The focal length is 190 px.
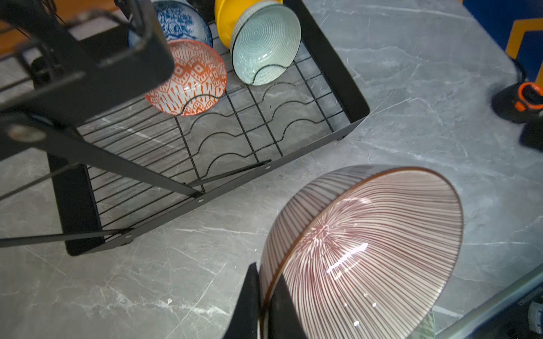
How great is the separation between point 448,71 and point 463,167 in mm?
173

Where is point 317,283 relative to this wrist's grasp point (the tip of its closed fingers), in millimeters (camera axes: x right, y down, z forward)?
(37, 24, 36)

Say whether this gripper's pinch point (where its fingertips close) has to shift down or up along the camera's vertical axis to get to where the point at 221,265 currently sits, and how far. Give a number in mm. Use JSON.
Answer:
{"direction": "down", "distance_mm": 86}

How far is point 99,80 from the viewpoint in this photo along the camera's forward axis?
0.212ft

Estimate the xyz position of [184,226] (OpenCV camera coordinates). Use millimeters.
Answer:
(-123, 88, 293)

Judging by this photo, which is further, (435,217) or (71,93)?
(435,217)

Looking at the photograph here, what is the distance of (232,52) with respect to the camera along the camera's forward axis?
0.260m

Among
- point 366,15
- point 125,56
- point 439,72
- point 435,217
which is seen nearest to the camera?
point 125,56

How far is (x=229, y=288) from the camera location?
275 millimetres

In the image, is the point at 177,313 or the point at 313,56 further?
the point at 313,56

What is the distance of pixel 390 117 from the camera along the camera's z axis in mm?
332

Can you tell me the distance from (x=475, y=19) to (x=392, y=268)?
0.540m

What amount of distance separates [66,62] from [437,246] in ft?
0.607

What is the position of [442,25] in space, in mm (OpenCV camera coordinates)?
(352, -259, 376)

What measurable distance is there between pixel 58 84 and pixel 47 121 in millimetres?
17

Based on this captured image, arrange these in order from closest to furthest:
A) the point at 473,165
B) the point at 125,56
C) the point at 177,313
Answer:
the point at 125,56
the point at 177,313
the point at 473,165

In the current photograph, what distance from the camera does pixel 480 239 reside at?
0.948ft

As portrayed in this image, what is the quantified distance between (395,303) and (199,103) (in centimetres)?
33.1

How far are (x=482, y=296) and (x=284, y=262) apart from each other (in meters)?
0.394

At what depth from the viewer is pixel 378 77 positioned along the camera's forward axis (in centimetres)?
35.0

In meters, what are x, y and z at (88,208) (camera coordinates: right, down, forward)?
(-0.247, 0.057, 0.267)

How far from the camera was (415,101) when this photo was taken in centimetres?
33.9

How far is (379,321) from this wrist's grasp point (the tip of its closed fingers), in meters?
0.089

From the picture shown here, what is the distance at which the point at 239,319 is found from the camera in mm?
62

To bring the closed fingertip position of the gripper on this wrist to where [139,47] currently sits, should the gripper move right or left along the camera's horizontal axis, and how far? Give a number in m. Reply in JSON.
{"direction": "left", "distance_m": 0.041}

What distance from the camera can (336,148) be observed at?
0.320 metres

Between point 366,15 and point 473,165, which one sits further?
point 366,15
